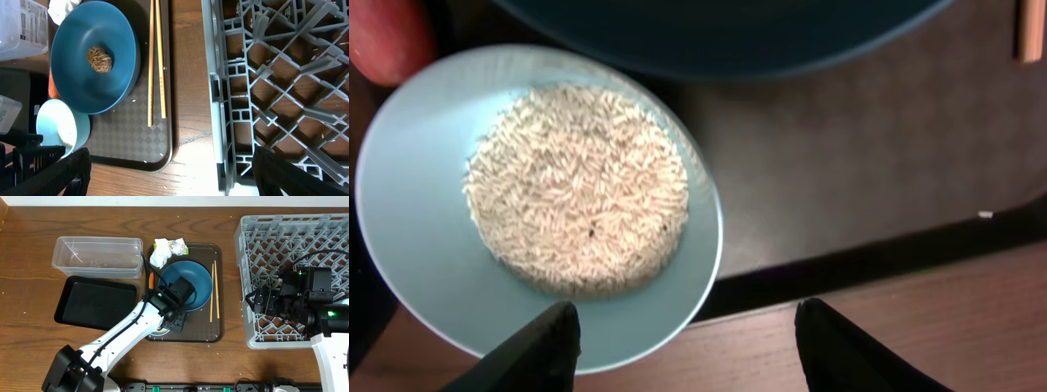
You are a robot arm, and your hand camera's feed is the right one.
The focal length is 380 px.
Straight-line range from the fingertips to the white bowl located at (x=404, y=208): 10.8 cm.
